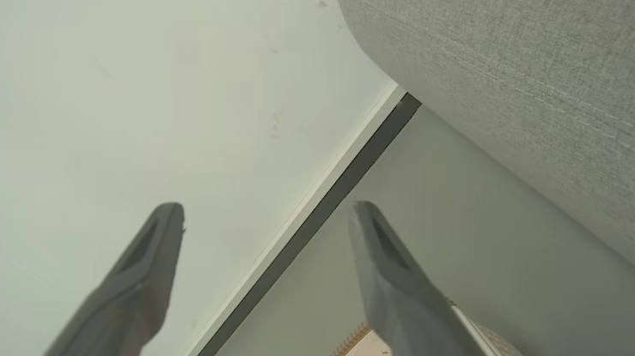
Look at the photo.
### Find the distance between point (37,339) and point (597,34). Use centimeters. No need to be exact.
Roughly 99 cm.

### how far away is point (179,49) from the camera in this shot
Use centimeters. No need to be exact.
Roughly 58 cm.

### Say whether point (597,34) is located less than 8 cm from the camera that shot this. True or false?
False.

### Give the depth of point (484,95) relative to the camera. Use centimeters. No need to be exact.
Roughly 26 cm.

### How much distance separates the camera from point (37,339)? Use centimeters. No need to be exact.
Roughly 77 cm.

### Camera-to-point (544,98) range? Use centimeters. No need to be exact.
Roughly 21 cm.

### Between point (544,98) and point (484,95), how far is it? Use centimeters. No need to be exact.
Roughly 5 cm.

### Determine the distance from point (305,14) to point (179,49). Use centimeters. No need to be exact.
Roughly 18 cm.

